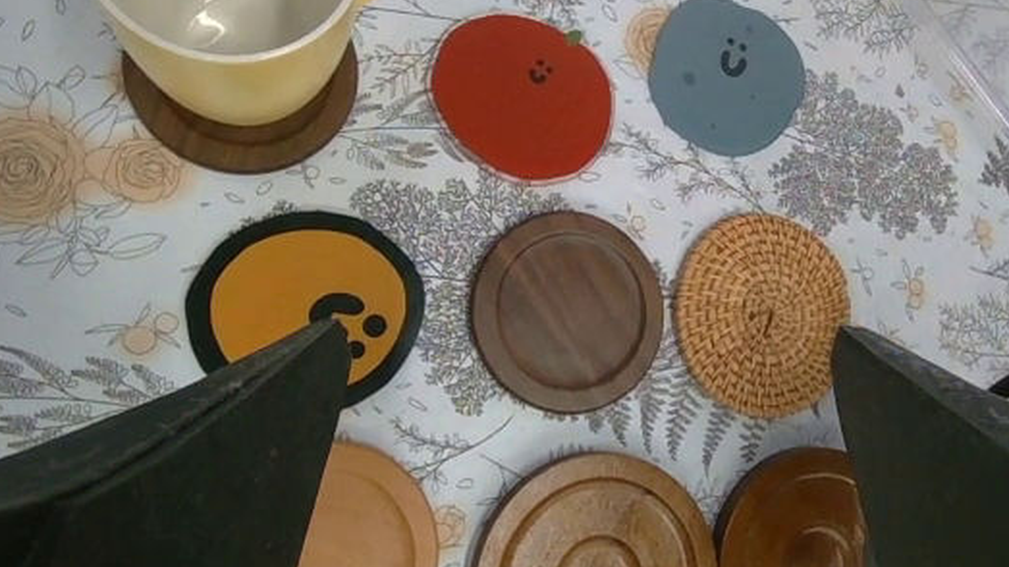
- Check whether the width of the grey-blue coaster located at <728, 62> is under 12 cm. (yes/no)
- yes
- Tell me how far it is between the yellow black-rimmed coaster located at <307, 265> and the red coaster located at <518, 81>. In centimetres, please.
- roughly 12.5 cm
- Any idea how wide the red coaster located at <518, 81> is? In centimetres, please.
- roughly 8.6 cm
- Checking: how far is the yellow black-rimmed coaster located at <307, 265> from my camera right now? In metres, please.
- roughly 0.338 m
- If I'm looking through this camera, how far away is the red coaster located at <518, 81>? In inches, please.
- roughly 15.1 in
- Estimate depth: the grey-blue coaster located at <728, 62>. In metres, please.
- roughly 0.425 m
